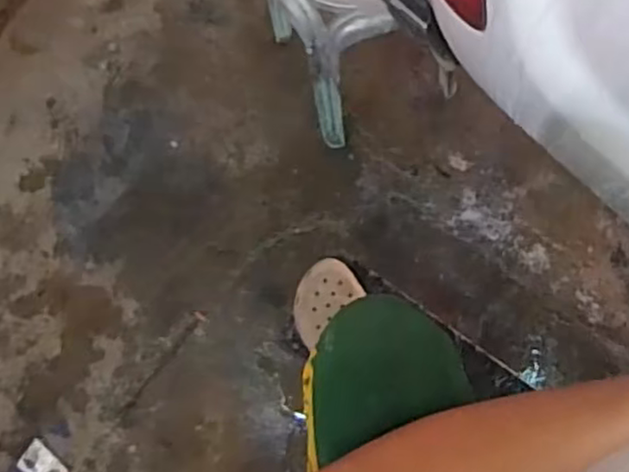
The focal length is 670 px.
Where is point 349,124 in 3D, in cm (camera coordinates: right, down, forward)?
(8.6, -25.9, 156.0)

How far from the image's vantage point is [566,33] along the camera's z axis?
530 millimetres

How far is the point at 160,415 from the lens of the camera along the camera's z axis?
1.504m

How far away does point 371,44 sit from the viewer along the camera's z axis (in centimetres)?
154.9

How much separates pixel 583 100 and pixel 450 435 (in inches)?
13.36

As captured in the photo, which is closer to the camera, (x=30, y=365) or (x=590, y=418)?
(x=590, y=418)

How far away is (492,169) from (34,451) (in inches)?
45.83

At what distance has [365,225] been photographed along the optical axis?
151.2 cm

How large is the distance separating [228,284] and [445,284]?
0.475 metres

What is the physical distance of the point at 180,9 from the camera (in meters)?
1.702

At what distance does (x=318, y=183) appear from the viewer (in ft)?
5.066

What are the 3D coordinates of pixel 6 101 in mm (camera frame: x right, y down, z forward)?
(-707, -314, 1684)

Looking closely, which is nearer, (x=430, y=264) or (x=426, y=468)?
(x=426, y=468)

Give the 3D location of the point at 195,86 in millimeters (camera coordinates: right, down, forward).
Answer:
(-267, -348, 1612)

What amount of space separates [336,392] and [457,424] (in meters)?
0.111

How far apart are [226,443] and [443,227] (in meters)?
0.658

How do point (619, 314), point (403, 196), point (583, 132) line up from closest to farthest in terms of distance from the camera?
point (583, 132), point (619, 314), point (403, 196)

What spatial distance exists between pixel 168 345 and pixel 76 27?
0.841m

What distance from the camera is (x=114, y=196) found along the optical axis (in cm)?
159.8

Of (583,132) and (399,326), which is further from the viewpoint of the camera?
(583,132)

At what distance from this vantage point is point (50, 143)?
167.0cm

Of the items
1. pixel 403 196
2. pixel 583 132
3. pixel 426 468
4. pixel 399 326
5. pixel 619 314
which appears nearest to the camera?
pixel 426 468

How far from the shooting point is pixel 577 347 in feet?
4.517
